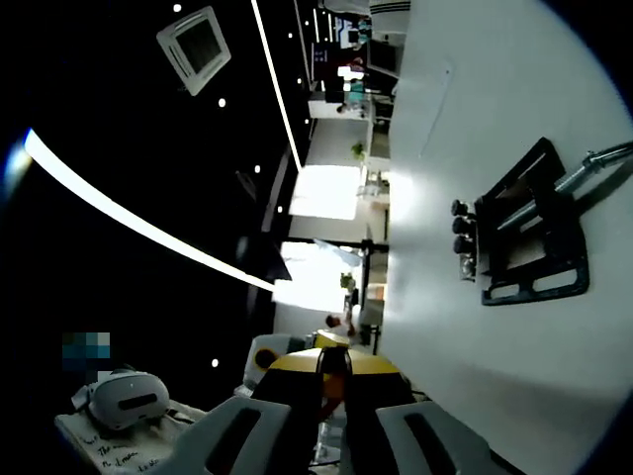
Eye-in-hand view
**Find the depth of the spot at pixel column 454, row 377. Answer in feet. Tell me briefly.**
Depth: 0.7 feet.

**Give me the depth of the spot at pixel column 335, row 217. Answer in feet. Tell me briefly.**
15.6 feet or so.

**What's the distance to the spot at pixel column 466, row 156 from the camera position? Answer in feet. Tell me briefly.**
Around 0.9 feet.

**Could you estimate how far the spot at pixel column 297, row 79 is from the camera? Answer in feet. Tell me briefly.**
12.2 feet from the camera.

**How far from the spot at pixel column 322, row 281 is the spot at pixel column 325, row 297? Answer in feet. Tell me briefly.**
Best guess: 1.1 feet.

